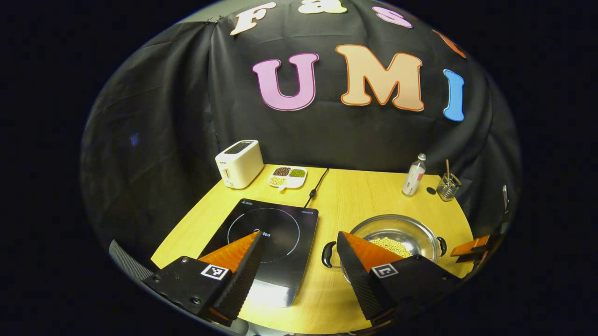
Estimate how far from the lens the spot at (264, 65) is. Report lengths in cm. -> 46.7 centimeters
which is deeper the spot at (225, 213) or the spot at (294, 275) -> the spot at (225, 213)
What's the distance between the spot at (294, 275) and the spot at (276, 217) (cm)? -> 19.2 centimeters
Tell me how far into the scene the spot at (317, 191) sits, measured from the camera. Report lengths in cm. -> 55.6 centimeters
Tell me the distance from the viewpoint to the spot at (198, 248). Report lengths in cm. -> 32.5 centimeters
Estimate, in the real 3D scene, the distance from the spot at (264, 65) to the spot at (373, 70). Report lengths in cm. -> 43.8 centimeters
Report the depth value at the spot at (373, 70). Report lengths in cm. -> 37.5 centimeters
